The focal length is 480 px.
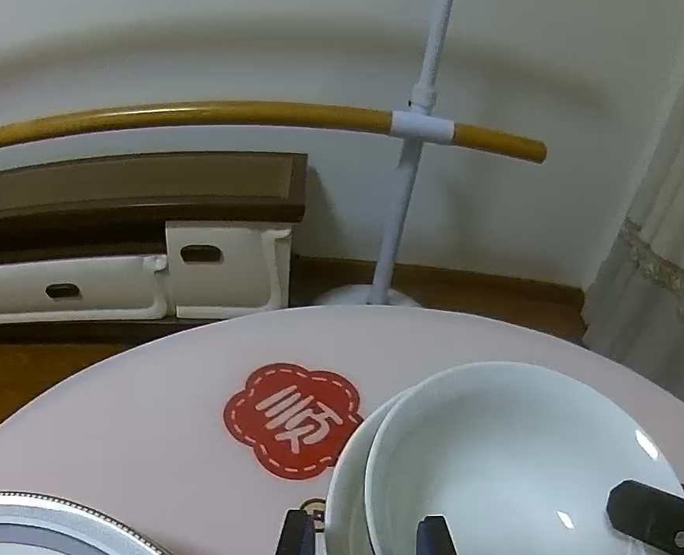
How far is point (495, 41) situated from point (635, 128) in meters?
0.520

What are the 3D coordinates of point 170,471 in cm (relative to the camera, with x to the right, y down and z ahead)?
(-8.2, 8.7, 20.3)

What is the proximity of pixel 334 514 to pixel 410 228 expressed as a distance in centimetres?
141.8

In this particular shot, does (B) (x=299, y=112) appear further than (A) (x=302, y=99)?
No

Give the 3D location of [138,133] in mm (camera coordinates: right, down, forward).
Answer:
(-567, -439, 1260)

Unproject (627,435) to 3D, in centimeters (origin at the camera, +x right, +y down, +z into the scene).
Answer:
(10.7, 5.3, 15.0)

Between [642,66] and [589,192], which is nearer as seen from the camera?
[642,66]

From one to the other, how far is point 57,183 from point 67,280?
278 millimetres

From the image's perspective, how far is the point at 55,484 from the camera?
189 mm

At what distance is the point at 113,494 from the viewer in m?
0.189

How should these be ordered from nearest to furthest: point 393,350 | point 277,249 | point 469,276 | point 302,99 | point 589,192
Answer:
point 393,350 < point 277,249 < point 302,99 < point 589,192 < point 469,276

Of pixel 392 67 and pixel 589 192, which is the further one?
pixel 589 192

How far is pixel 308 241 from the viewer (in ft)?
4.941

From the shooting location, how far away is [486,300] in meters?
1.566

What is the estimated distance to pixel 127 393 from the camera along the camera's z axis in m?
0.239

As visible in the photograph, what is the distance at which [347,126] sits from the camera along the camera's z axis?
952 mm

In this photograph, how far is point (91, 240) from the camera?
1.098m

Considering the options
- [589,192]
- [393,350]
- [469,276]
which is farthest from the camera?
[469,276]

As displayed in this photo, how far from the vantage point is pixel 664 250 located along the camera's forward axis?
108.2cm

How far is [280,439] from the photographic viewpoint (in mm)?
224

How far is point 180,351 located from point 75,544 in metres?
0.144

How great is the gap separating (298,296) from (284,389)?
1.170 meters

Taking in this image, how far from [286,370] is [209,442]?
0.062 metres
